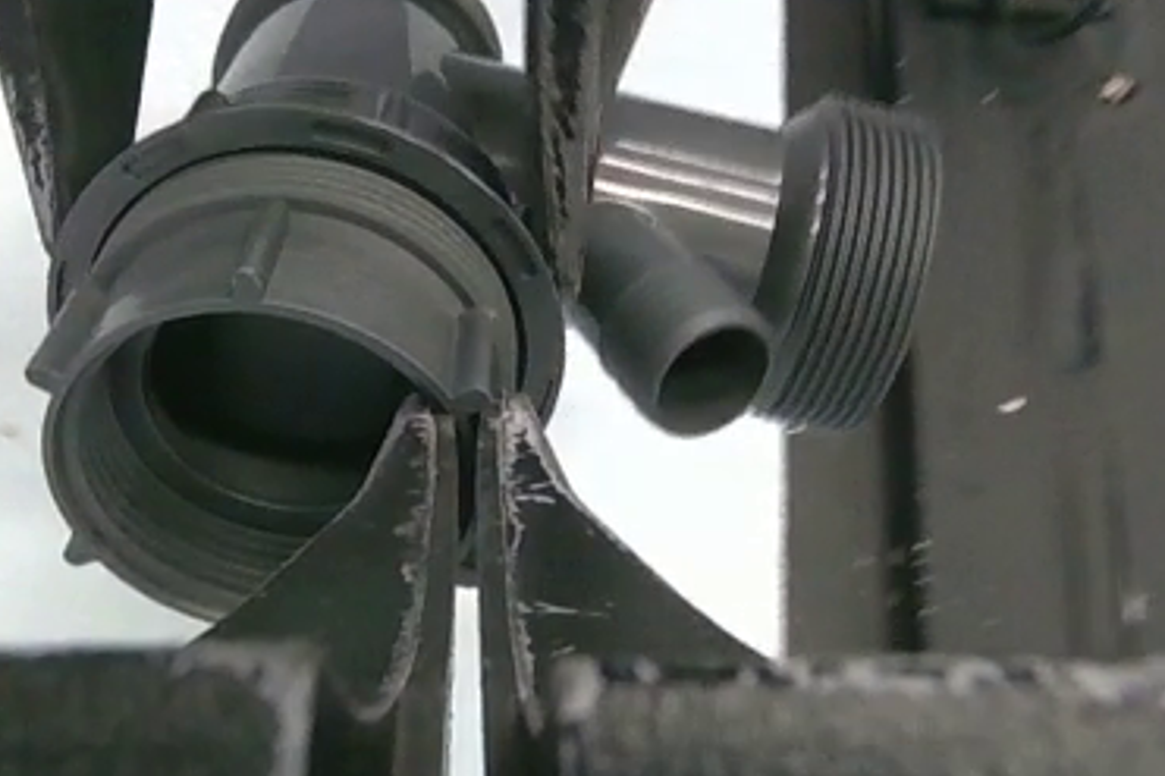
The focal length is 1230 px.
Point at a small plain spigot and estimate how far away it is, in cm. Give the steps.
Position in the image: (682, 350)
Edges: (607, 369), (711, 265)
Apparent size = √((711 - 607)² + (369 - 265)²) = 147 px
Actual size ≈ 2.2 cm
Distance from the camera = focal length × actual size / apparent size = 1230 × 2.2 / 147 = 18.4 cm
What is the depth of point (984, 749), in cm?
3.3
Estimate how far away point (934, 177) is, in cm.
20.0
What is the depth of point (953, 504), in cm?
38.0
